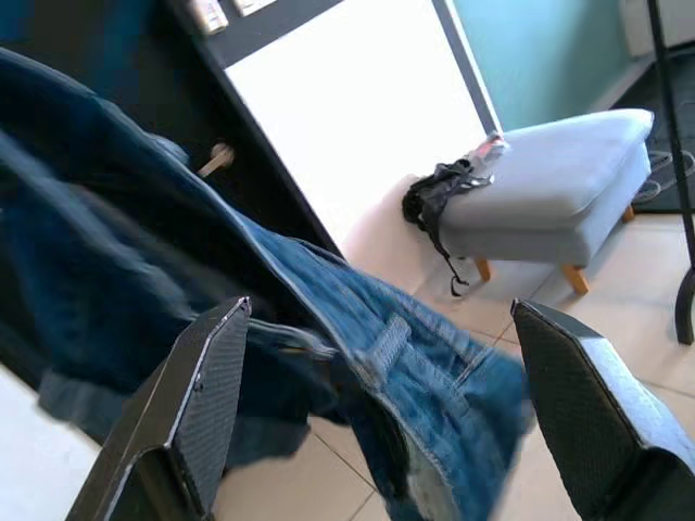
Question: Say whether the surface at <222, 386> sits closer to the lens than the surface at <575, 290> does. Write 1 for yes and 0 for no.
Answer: 1

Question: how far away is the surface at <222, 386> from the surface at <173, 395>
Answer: 1.3 cm.

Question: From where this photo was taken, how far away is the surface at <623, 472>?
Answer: 6.8 cm.

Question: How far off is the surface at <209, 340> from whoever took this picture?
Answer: 8.7 cm.

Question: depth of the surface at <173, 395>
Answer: 7.4 cm.

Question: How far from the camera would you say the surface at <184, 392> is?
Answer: 7.4 cm.

